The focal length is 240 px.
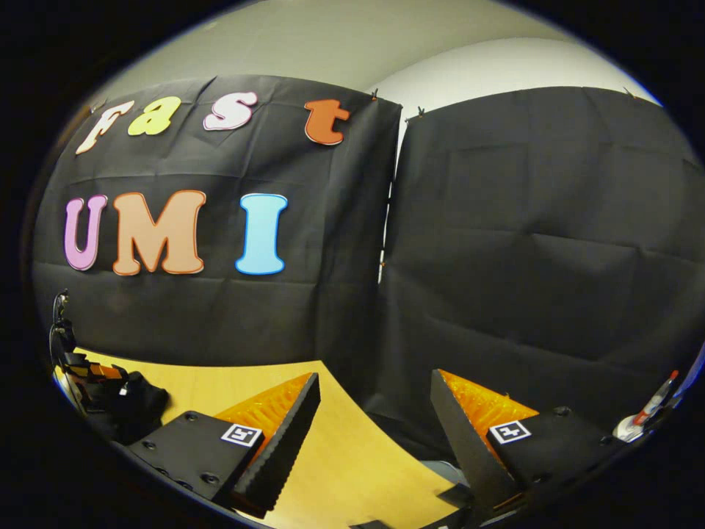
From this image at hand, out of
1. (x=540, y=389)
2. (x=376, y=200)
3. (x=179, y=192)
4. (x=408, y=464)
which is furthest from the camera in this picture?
(x=376, y=200)

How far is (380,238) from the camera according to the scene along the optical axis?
3.427ft

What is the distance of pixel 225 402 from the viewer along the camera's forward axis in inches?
19.03

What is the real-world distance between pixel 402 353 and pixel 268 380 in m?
0.54

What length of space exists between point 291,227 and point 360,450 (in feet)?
2.64

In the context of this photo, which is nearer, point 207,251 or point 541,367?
point 541,367

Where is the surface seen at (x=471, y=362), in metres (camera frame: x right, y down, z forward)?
(0.382, 0.350, 0.650)

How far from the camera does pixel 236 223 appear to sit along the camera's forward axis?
766 millimetres

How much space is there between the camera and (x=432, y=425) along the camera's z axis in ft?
2.35

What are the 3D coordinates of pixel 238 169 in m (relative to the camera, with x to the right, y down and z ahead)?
(-0.416, -0.400, 0.752)

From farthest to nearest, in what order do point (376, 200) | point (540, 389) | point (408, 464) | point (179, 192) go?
point (376, 200)
point (179, 192)
point (540, 389)
point (408, 464)

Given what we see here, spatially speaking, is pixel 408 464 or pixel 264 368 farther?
pixel 264 368

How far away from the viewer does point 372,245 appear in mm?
1016

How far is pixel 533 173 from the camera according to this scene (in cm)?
53.2

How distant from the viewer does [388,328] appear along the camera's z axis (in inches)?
38.75

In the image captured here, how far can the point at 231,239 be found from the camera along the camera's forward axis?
2.489 ft

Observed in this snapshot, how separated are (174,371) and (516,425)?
89.4 centimetres

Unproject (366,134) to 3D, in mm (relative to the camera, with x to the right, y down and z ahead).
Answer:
(54, -677, 965)

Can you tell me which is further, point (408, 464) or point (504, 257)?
point (504, 257)

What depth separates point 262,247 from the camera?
802 mm

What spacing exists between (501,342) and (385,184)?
86.4 cm

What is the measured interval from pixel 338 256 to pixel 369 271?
17.1 centimetres

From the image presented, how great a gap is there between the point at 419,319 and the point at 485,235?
1.376 ft
